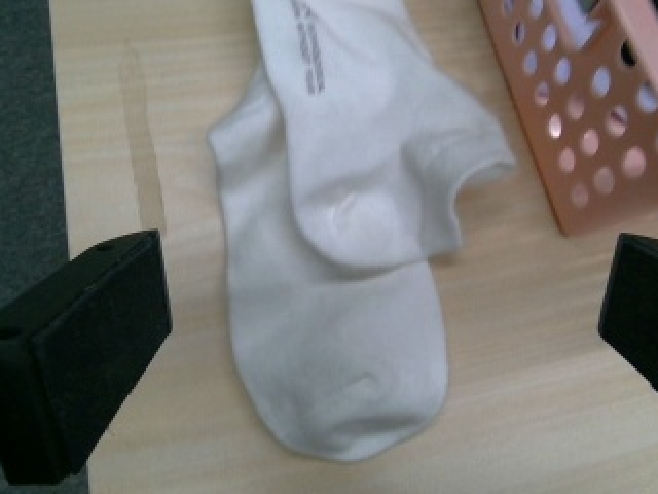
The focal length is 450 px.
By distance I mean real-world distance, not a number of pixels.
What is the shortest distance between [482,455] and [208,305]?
120 mm

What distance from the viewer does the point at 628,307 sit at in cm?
8.1

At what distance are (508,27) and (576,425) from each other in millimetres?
170

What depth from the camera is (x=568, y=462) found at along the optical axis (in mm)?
168

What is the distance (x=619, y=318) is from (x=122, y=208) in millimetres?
172

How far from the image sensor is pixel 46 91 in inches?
33.68

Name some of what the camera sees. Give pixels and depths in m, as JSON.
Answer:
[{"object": "pink perforated basket", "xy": [597, 155], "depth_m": 0.155}]

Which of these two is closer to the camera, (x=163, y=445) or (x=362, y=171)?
(x=163, y=445)

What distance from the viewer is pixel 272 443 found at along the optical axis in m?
0.164

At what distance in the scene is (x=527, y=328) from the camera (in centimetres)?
18.0

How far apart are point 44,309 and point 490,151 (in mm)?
169

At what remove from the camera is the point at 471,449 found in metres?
0.167

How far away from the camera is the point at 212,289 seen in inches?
6.92

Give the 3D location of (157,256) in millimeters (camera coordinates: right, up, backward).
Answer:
(-34, -2, -90)

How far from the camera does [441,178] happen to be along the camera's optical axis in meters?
0.192

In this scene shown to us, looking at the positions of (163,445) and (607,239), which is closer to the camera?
(163,445)

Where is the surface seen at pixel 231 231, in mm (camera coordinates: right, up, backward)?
(-39, 6, -182)

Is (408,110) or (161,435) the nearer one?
(161,435)
